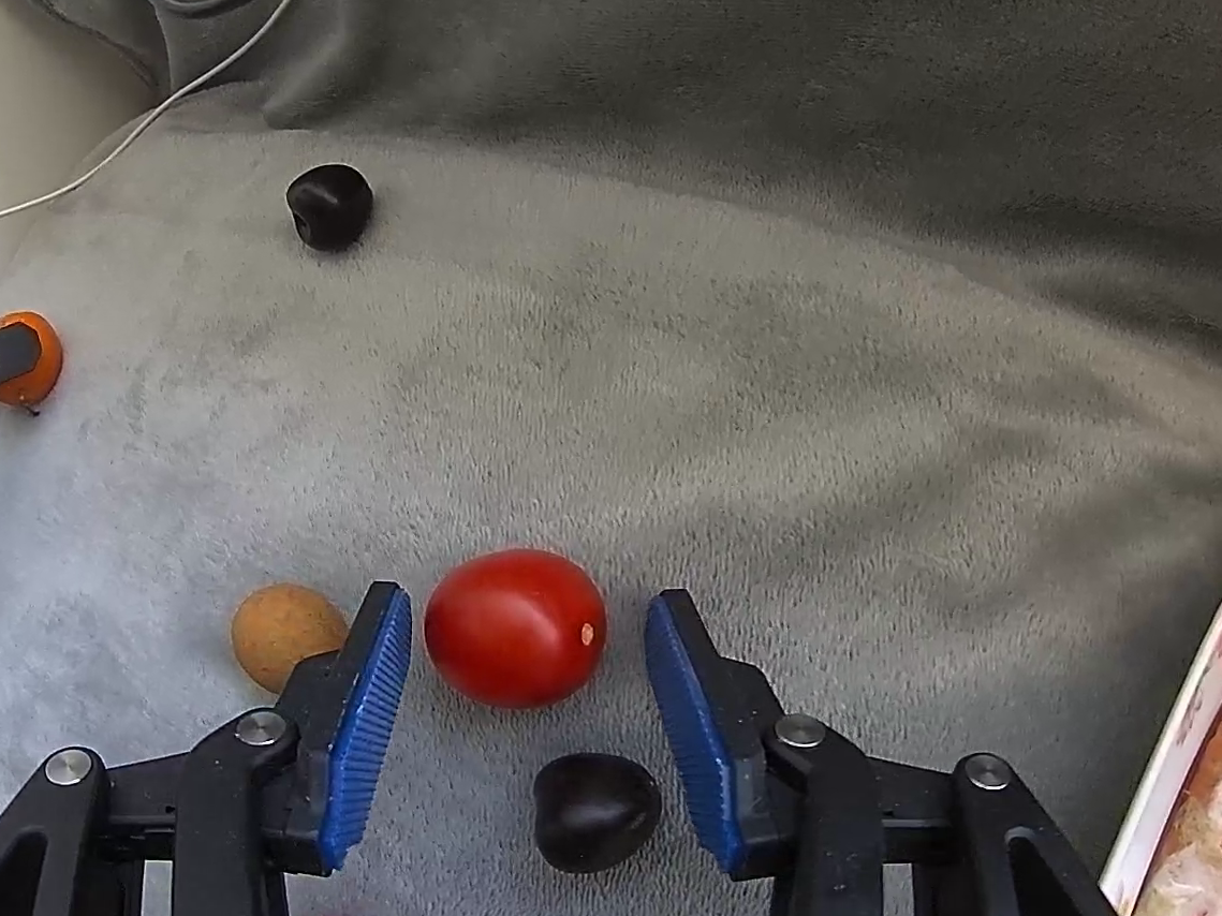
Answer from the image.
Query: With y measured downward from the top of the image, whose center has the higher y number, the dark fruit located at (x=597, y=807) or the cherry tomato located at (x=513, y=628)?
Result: the dark fruit
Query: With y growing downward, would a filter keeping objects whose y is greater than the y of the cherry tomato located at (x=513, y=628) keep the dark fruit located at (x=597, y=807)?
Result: yes
